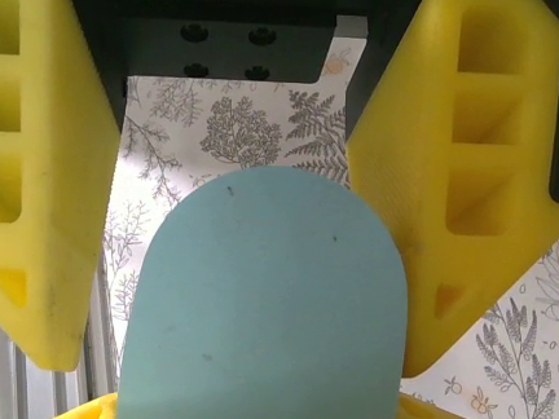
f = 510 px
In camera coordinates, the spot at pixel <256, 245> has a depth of 7.0 centimetres.
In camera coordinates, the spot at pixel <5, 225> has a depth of 7.0 centimetres.
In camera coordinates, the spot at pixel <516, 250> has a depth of 7.9 centimetres.
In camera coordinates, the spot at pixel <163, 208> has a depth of 36.2 centimetres.
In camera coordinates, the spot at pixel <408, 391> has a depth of 29.9 centimetres.
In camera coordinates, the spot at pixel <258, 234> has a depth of 7.1 centimetres.
